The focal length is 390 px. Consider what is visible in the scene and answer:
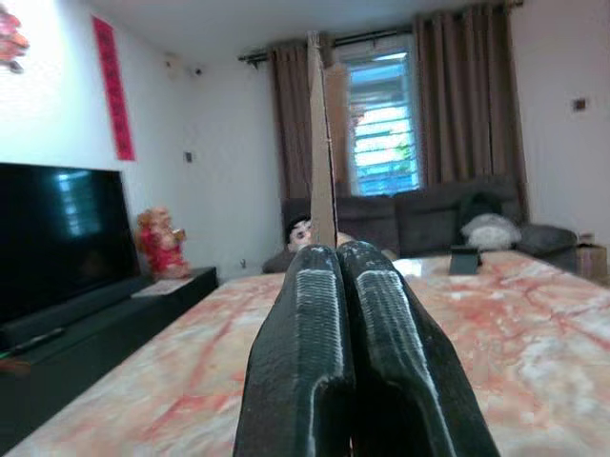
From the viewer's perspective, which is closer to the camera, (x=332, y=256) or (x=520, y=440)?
(x=332, y=256)

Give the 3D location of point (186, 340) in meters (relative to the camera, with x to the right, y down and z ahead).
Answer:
(-0.221, 0.206, 0.703)

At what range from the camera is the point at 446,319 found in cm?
63.9

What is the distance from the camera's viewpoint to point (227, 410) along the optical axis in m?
0.446

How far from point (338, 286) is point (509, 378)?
463mm

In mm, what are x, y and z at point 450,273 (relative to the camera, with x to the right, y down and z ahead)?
(338, 108, 903)

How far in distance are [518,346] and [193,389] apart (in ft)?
1.446

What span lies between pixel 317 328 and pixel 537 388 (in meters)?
0.458

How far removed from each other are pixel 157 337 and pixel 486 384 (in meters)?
0.586

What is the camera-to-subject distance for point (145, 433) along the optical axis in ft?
1.385

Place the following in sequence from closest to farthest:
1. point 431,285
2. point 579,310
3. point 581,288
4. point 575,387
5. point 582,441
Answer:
point 582,441 < point 575,387 < point 579,310 < point 581,288 < point 431,285

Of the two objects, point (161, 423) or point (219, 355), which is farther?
point (219, 355)

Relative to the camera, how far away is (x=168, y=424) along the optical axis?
0.435m

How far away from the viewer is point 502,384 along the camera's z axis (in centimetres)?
42.8

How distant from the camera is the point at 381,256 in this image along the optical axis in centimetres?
8.3

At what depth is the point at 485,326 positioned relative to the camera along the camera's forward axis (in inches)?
23.19

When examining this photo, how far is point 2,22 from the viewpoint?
1578 millimetres

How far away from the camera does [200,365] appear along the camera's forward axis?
0.588 m

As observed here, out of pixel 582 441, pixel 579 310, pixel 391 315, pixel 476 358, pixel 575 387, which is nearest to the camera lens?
pixel 391 315

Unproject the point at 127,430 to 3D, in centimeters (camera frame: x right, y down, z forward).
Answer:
(-20.3, 23.0, 43.2)

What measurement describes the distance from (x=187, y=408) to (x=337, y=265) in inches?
18.23

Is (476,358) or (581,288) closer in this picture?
(476,358)

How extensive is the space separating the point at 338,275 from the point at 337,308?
11mm
